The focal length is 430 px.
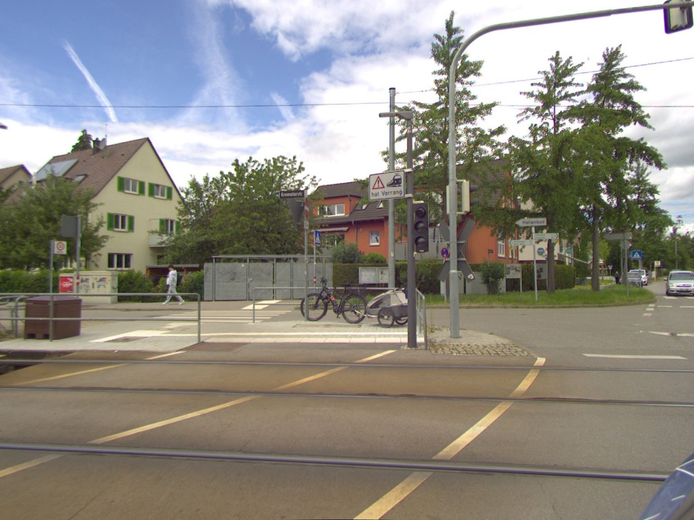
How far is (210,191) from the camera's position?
28.0 meters

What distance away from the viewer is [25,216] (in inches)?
993

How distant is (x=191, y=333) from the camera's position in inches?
385

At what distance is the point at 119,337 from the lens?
9064mm

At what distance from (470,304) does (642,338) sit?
346 inches

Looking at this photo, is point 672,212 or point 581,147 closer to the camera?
point 581,147

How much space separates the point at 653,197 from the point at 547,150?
16.5 m

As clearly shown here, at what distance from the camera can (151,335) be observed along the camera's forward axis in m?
9.44

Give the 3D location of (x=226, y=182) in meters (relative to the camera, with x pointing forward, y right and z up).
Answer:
(24.97, -7.02, 4.36)

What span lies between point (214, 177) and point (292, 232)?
6.39 meters

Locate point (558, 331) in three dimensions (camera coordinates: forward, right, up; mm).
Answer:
(9644, 4697, -1537)

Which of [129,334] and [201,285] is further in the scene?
[201,285]

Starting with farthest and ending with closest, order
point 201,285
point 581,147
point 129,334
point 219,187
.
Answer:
point 219,187, point 201,285, point 581,147, point 129,334

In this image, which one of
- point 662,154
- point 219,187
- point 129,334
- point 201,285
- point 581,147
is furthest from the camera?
point 219,187

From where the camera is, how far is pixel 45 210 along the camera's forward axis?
1008 inches

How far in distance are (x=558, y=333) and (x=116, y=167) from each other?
32.9 m

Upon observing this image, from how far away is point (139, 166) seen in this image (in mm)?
34063

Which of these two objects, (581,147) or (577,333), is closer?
(577,333)

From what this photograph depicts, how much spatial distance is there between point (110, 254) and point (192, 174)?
1398 centimetres

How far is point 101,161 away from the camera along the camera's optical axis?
34.6 m

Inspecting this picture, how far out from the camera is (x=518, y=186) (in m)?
18.0

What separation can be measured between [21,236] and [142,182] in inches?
432

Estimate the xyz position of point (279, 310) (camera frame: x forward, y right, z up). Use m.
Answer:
(16.92, -2.64, -1.90)
